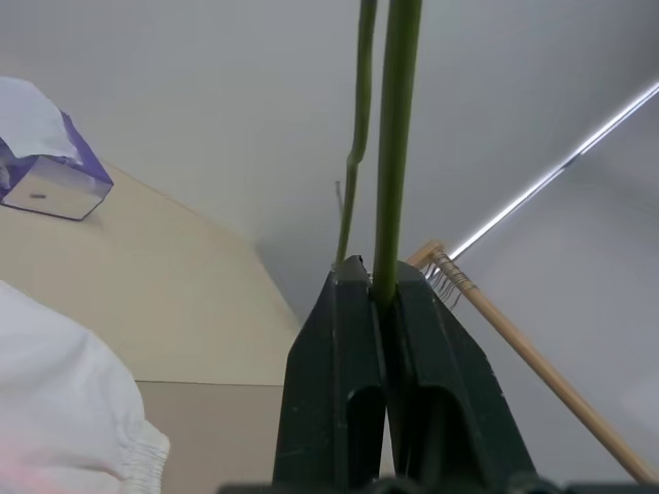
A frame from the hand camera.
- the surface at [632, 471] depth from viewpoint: 58 centimetres
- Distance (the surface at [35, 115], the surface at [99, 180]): 8 centimetres
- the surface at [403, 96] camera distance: 6 centimetres
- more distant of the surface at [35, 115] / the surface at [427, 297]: The surface at [35, 115]
